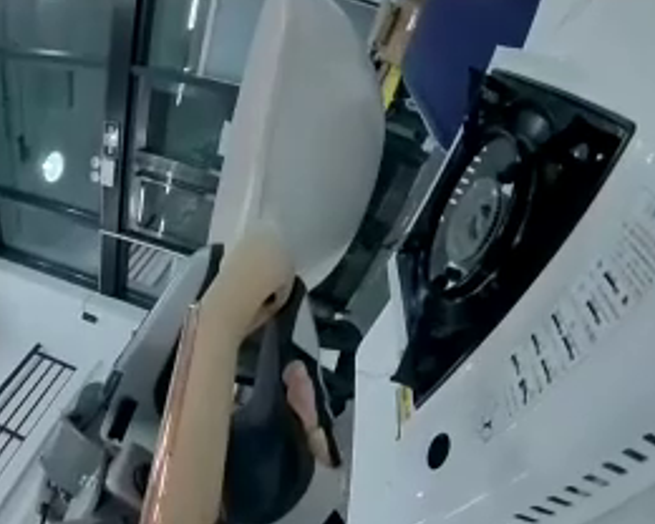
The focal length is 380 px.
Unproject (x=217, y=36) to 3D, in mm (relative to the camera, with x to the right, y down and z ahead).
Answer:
(-724, -1791, 2793)

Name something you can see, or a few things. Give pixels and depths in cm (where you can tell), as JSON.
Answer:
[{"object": "handle", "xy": [172, 489]}, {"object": "stove", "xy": [512, 212], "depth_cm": 24.4}, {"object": "pan", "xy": [296, 162]}]

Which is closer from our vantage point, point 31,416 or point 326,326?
point 326,326

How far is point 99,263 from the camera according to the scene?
390.0 cm

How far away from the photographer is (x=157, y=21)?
269.6 centimetres

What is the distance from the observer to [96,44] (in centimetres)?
272.7

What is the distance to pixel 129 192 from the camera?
3399mm

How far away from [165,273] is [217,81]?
2081 millimetres

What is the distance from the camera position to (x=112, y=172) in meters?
3.191

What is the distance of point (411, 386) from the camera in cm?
27.0

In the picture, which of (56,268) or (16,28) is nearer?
(16,28)

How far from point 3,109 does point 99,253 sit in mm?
1927

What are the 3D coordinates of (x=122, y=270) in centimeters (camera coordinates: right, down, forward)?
(-227.8, 4.0, 389.1)

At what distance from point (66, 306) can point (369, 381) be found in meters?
4.389

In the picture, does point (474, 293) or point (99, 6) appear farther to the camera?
point (99, 6)

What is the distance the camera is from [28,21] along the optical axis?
2.552m

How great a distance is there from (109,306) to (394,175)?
10.725 feet

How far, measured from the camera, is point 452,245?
32.0 cm
